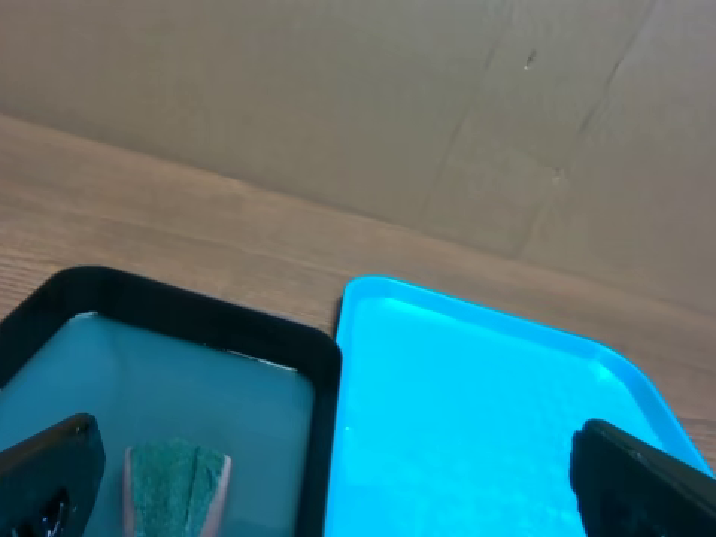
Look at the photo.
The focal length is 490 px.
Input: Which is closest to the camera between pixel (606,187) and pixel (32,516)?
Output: pixel (32,516)
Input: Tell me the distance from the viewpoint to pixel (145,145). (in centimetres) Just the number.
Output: 57
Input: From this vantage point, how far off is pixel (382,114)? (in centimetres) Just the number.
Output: 57
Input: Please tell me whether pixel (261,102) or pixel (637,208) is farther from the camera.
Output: pixel (637,208)
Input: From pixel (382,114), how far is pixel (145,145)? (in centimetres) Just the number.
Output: 29
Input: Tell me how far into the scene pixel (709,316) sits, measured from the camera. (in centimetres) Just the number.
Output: 71
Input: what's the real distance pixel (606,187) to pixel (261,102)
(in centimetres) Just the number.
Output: 44
